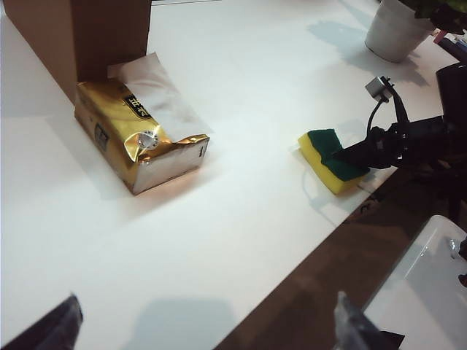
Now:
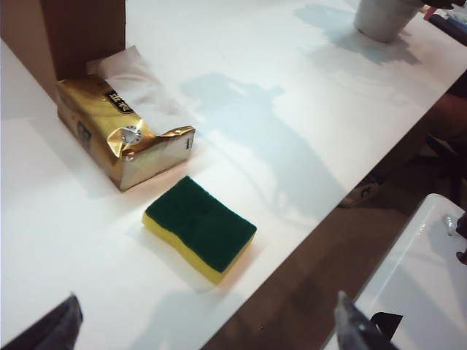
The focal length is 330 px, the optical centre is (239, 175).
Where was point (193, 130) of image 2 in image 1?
[207, 139]
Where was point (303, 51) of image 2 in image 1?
[315, 66]
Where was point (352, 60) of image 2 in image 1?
[362, 78]
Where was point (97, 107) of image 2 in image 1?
[116, 111]
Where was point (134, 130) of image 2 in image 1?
[151, 135]
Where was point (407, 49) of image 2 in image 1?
[416, 71]
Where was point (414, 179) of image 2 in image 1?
[413, 197]
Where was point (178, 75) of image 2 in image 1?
[193, 83]
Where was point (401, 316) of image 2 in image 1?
[403, 336]
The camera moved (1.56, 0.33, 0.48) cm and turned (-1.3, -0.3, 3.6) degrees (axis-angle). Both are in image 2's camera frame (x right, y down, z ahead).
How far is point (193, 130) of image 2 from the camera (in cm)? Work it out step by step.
Match in image 1: (207, 139)
Lens distortion: small
Without the rotation = (207, 139) rotated by (1.3, 0.3, -3.6) degrees = (206, 133)
Parallax in x = 206 − 193 = 13 px
Pixels from centre = 206 − 239 = -33 px
Depth = (focal length × move right − pixels from centre × move ahead) / parallax = (330 × 1.56 − (-33) × 0.48) / 13 = (514.8 − (-15.84)) / 13 = 530.64 / 13 = 40.8 cm
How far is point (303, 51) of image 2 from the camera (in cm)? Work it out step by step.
Match in image 1: (315, 66)
Lens distortion: small
Without the rotation = (315, 66) rotated by (1.3, 0.3, -3.6) degrees = (310, 53)
Parallax in x = 310 − 303 = 7 px, too small to triangulate
Depth by eye ≈ 71.5 cm
